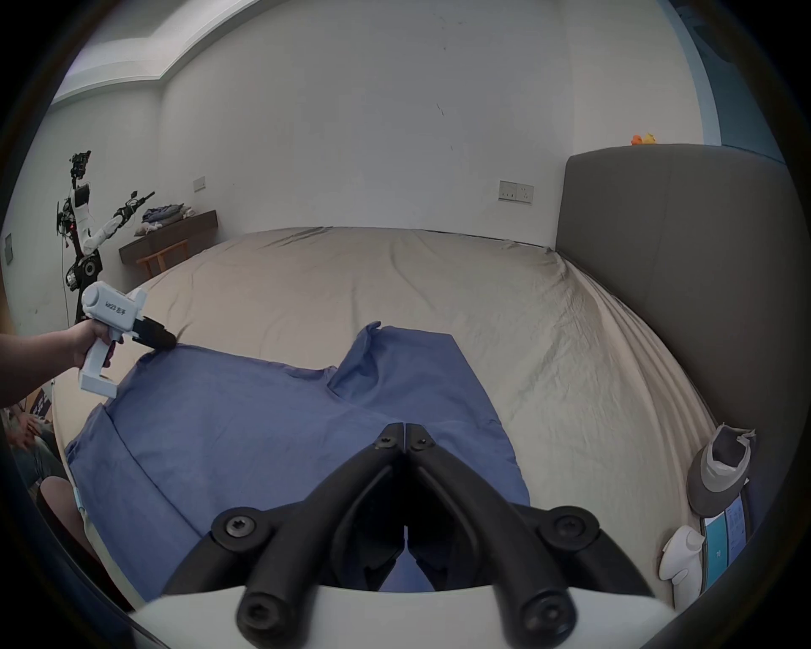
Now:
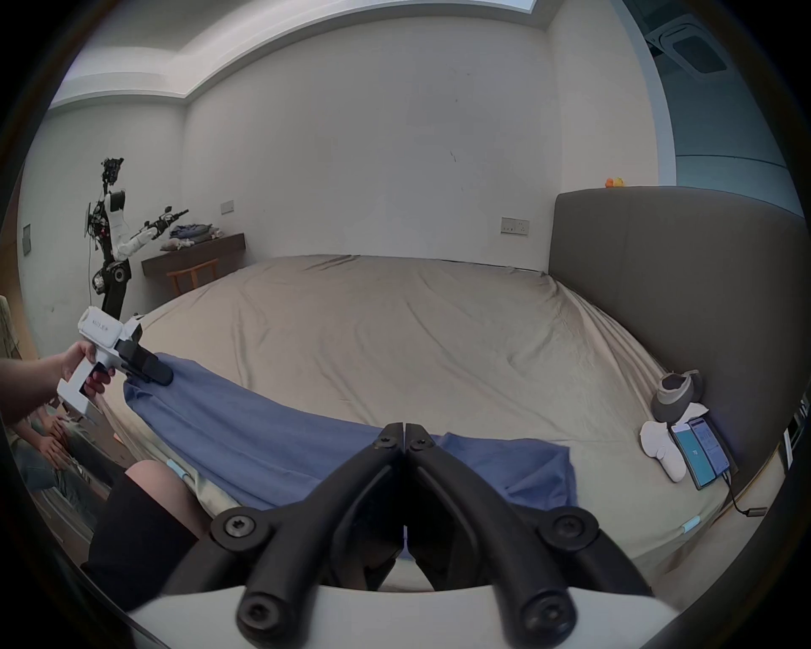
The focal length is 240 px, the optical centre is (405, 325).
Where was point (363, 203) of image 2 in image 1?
[335, 167]
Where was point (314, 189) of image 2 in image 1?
[282, 157]
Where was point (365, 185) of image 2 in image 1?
[336, 147]
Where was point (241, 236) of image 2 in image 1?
[213, 213]
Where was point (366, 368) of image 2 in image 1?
[245, 402]
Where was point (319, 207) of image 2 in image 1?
[287, 176]
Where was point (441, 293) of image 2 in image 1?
[407, 273]
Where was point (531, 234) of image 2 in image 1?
[535, 202]
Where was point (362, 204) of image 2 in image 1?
[334, 168]
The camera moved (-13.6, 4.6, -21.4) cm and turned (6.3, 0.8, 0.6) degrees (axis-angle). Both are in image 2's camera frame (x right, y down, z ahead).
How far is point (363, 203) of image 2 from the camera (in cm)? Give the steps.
Match in image 1: (335, 167)
Lens distortion: too large to triangulate
Estimated depth ≈ 136.3 cm
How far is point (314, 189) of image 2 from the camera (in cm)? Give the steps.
Match in image 1: (282, 157)
Lens distortion: too large to triangulate
Estimated depth ≈ 135.4 cm
